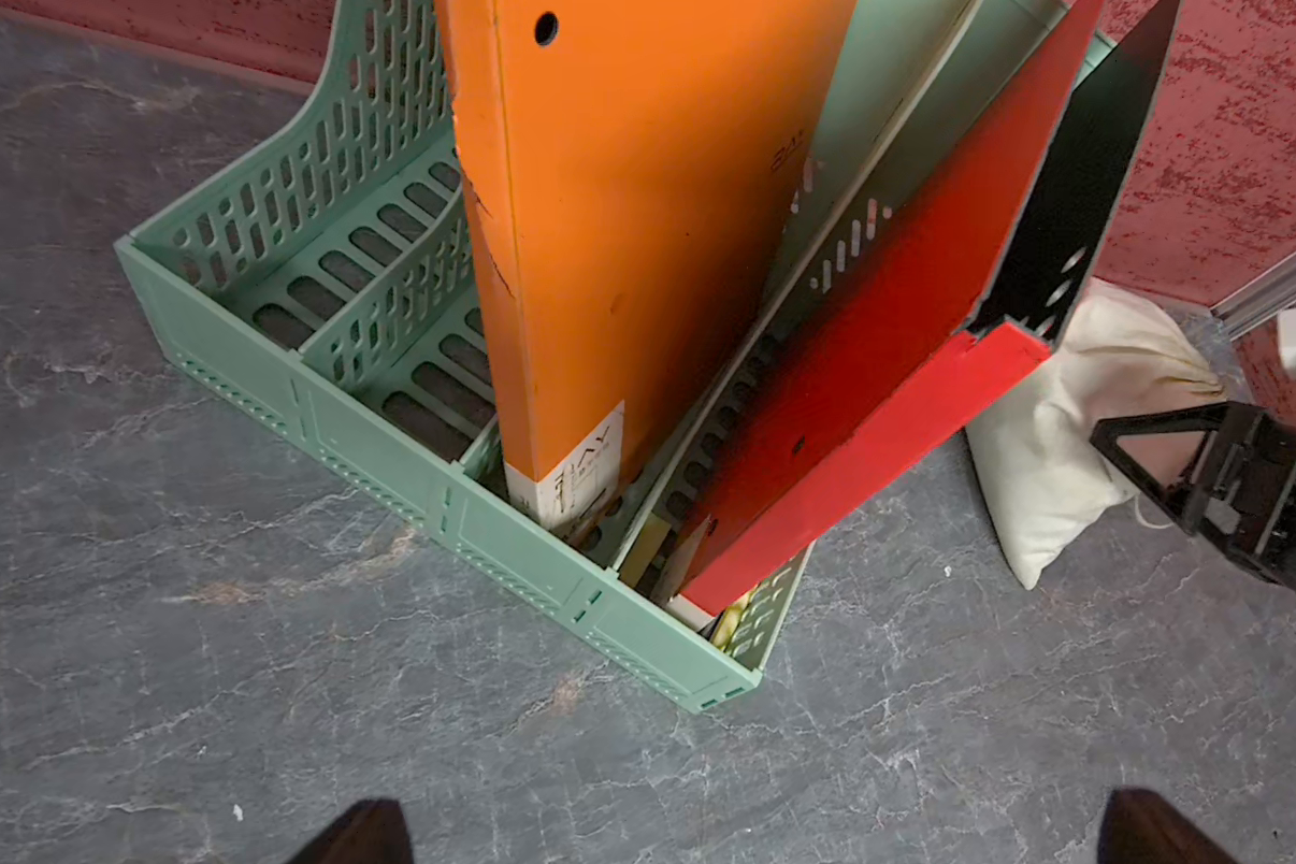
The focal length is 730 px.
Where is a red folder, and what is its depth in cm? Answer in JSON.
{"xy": [794, 470], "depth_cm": 23.4}
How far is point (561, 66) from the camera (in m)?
0.192
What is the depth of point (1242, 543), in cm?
36.0
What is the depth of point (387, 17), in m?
0.366
